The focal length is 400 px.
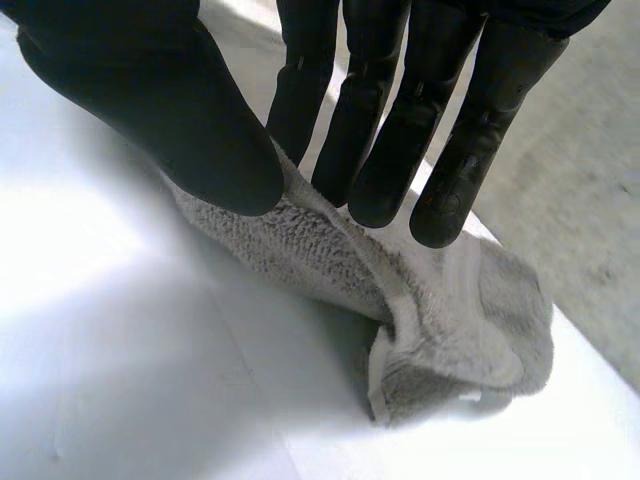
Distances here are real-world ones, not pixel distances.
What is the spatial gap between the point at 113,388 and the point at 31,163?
0.115m

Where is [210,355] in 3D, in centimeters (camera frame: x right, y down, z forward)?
(-4.6, 5.1, 16.9)

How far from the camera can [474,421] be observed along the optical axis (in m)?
0.254

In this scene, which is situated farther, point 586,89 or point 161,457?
point 586,89

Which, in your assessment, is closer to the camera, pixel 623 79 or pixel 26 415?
pixel 26 415

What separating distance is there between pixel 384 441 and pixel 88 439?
13.4 centimetres

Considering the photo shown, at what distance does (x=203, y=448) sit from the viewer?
142mm

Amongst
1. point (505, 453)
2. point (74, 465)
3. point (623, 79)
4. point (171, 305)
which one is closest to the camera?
point (74, 465)

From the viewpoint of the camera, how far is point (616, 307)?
529 mm

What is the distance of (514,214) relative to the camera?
2.005 feet

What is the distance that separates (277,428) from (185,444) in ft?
0.134

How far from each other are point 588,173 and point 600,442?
0.359 m

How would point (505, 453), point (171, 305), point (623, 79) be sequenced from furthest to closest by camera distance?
point (623, 79) → point (505, 453) → point (171, 305)

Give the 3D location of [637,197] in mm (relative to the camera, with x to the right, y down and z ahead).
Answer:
(422, -52, 512)

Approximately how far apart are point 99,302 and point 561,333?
21.40 inches

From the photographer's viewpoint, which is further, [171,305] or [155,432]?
[171,305]

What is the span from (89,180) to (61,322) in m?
0.079

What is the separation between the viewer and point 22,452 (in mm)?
116

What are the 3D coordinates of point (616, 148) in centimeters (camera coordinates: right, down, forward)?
(40.4, -11.9, 52.5)

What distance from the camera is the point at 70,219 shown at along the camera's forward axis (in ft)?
0.569

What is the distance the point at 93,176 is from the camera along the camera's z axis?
19.6 cm

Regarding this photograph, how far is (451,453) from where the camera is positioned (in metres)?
0.222

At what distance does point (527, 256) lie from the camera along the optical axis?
0.598 metres
